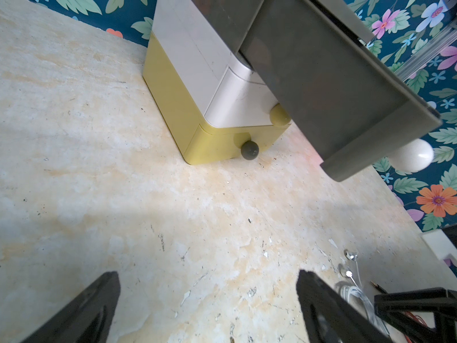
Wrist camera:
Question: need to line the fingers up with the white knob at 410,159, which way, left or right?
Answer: right

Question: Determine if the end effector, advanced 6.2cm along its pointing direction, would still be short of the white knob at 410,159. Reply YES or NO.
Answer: YES

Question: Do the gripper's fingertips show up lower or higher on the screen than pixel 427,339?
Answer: higher

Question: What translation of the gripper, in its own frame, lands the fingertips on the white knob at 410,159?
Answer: 17.3cm to the right, 2.3cm up, 9.1cm forward

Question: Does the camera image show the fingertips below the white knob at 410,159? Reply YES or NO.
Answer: YES

